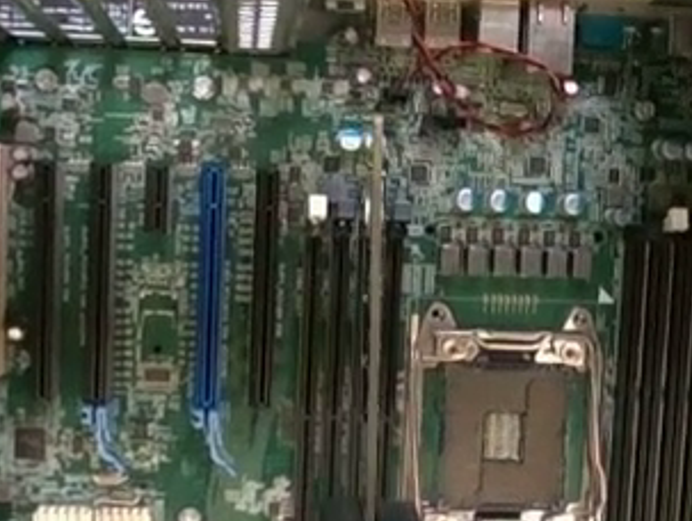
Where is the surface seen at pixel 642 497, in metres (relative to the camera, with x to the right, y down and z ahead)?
(0.119, 0.095, 0.366)

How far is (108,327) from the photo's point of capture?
33.3 cm

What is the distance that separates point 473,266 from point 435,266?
15 millimetres

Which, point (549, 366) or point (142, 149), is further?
point (549, 366)

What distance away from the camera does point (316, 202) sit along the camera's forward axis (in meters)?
0.326

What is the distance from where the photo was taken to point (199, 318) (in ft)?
1.113

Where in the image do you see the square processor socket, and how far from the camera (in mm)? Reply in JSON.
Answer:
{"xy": [501, 442], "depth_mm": 359}

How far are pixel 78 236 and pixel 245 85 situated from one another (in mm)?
85

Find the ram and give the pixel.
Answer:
[375,350]

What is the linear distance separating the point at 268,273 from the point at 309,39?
89mm

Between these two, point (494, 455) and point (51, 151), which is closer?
point (51, 151)

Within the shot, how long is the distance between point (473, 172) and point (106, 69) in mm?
145

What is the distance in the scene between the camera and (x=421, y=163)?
1.140 feet

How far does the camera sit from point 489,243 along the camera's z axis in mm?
353

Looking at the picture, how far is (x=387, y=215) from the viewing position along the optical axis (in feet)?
1.120

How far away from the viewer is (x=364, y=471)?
349mm

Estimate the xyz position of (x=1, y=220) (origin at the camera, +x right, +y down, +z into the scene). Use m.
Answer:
(-0.127, -0.015, 0.324)

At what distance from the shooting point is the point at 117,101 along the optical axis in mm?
334
